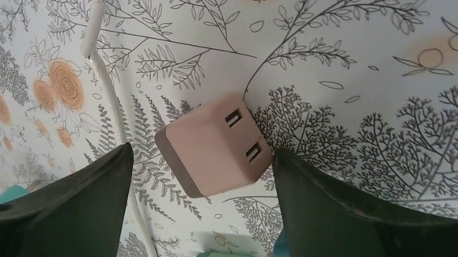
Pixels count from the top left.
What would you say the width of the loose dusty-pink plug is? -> Approximately 4.9 centimetres.
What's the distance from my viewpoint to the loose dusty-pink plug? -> Roughly 13.6 centimetres.
